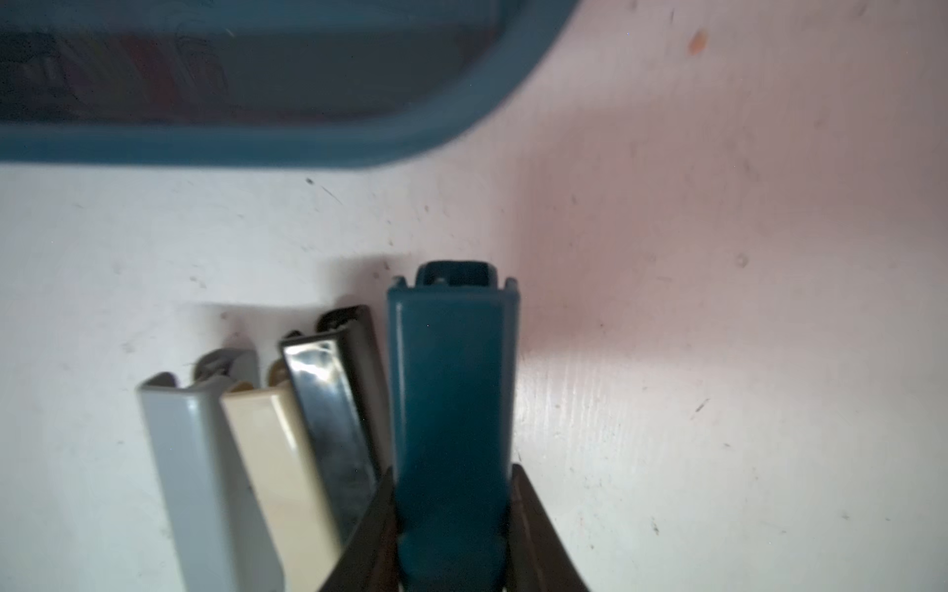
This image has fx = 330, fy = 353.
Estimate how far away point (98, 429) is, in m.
0.17
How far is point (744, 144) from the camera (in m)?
0.12
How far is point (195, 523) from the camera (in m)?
0.14
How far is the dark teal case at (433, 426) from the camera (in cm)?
7.1
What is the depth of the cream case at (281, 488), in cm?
13.1
